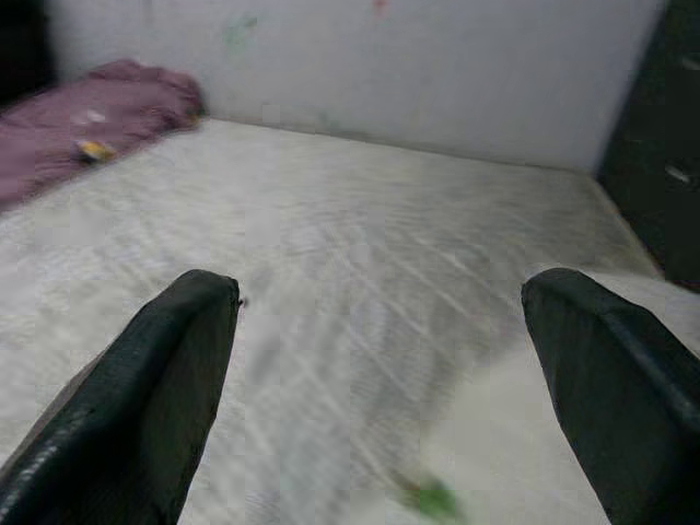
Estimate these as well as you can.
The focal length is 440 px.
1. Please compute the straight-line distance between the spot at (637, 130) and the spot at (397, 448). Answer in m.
The real-world distance between the spot at (637, 130) and the spot at (397, 448) is approximately 0.95 m.
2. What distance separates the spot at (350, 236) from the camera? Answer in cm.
From the lens, the spot at (350, 236) is about 86 cm away.
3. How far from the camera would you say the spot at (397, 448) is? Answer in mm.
The spot at (397, 448) sits 484 mm from the camera.
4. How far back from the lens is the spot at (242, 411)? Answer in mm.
The spot at (242, 411) sits 510 mm from the camera.
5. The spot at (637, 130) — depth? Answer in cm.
The depth of the spot at (637, 130) is 102 cm.
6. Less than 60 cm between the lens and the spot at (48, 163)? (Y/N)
N.
